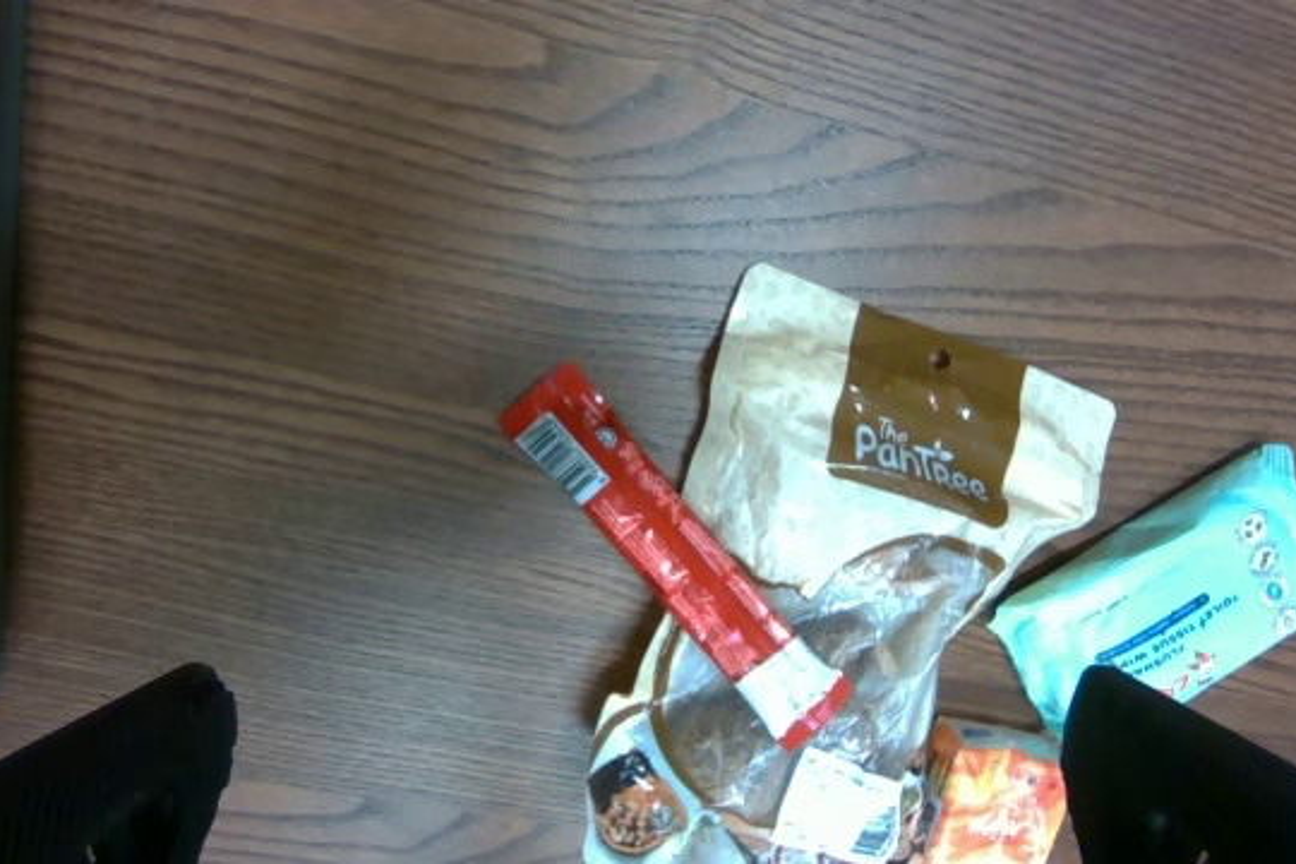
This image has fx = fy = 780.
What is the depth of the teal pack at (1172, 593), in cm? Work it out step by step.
Physical span ≈ 7.0 cm
Edge pixels: (1130, 521), (1220, 677)
Span in pixels = √((1220 − 1130)² + (677 − 521)²) = 180 px
Depth = focal length × physical span ÷ span in pixels = 780 × 7.0 ÷ 180 = 30.3 cm
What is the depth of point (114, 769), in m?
0.068
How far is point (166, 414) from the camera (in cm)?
25.7
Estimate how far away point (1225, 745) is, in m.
0.070
